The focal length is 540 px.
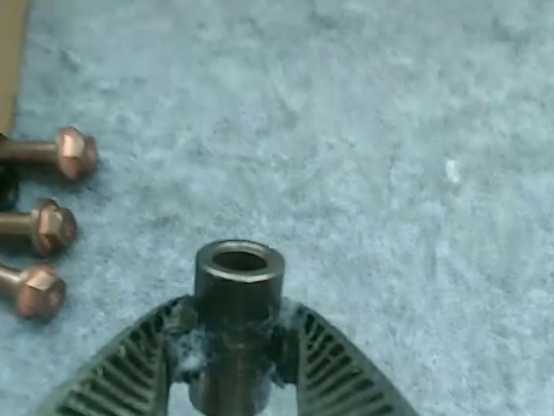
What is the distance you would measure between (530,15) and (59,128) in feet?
0.640

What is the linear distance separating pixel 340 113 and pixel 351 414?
0.474 ft

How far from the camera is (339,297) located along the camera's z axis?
195 mm

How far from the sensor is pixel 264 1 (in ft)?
0.759

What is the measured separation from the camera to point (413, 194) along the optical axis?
0.671 ft

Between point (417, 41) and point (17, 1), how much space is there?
166mm

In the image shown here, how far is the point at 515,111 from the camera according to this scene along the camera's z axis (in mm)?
211

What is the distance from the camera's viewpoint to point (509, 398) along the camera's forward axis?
183mm

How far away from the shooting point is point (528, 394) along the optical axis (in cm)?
18.3

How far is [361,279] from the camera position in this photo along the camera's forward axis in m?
0.197

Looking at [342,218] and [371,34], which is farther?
[371,34]

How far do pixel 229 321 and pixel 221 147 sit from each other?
0.117 metres

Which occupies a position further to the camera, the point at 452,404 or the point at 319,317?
the point at 452,404

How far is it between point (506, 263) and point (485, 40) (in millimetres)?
90

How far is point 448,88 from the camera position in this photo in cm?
21.5

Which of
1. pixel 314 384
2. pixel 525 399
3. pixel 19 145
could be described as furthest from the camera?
pixel 19 145

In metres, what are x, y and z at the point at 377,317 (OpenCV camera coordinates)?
(0.035, 0.039, 0.193)

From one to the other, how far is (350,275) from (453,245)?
3.9cm

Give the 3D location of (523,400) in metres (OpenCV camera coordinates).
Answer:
(0.082, 0.064, 0.183)

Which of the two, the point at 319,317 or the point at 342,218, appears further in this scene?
the point at 342,218

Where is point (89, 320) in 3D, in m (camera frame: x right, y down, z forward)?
(-0.068, 0.041, 0.198)

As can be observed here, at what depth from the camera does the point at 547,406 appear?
7.16 inches

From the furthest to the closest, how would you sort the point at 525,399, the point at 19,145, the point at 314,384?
the point at 19,145 > the point at 525,399 > the point at 314,384
